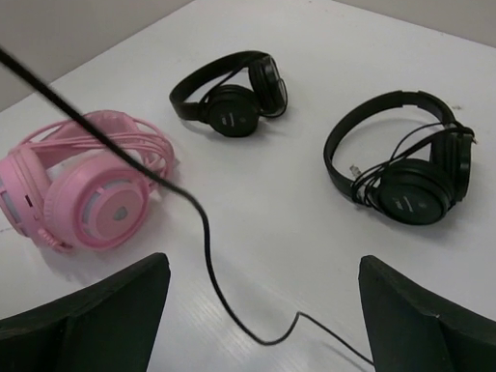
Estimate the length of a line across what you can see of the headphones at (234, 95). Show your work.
Physical size ≈ 12.9 cm
Edges: (188, 119), (278, 74)
Size in the image = √((278 − 188)² + (119 − 74)²) = 101 px
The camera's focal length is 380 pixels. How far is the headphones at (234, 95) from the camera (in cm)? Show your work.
Depth = focal length × physical size / size in the image = 380 × 12.9 / 101 = 48.5 cm
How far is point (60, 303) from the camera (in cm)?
9.3
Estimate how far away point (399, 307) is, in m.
0.099
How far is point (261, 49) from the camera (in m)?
0.613
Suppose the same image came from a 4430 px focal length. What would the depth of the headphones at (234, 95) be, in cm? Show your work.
Depth = focal length × physical size / size in the image = 4430 × 12.9 / 101 = 565.8 cm
